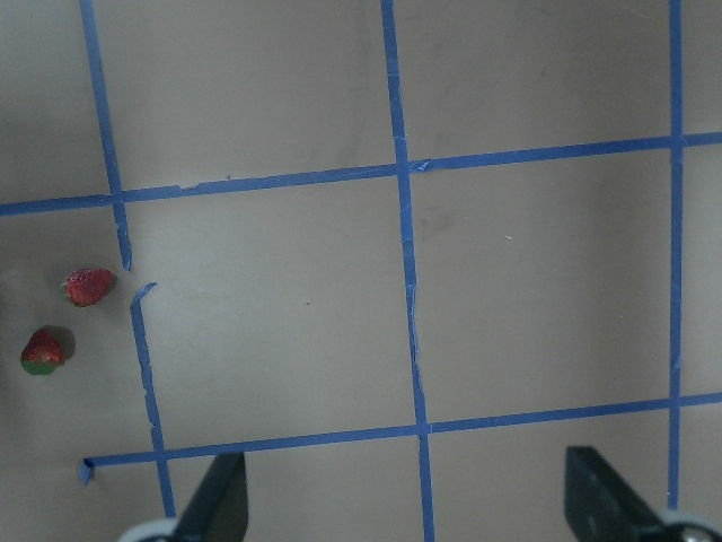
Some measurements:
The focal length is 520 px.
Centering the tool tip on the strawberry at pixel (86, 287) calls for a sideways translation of 24.3 cm left.
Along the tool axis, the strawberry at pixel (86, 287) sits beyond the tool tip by 27.3 cm.
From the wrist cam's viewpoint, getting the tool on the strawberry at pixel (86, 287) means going up.
